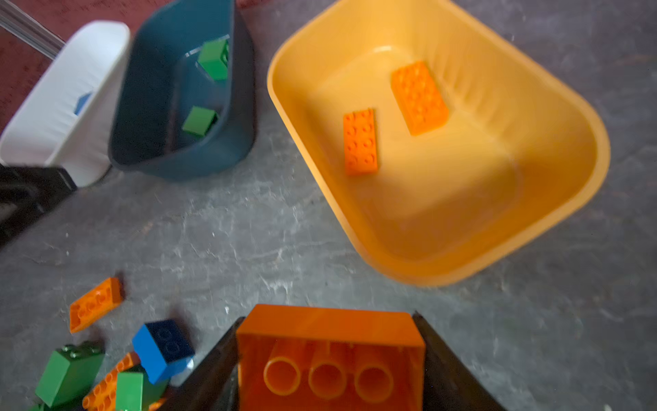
If the image were flipped left-to-right, on which side of the blue brick seen at 163,348 would the orange lego seen at 361,163 be, right or left?
A) right B) left

B

Which of the orange plastic brick seen at 421,103 or the blue brick seen at 163,348 has the larger y coordinate if y increases downward in the image?
A) the orange plastic brick B) the blue brick

B

Seen by the camera, which item is not farther left, the blue brick seen at 163,348 or the orange plastic brick seen at 421,103?
A) the blue brick B) the orange plastic brick

B

After a pan to centre the yellow tub seen at 473,186 that stops halfway, on which side of centre does the yellow tub seen at 473,186 remain, left or right?
A) right B) left

A

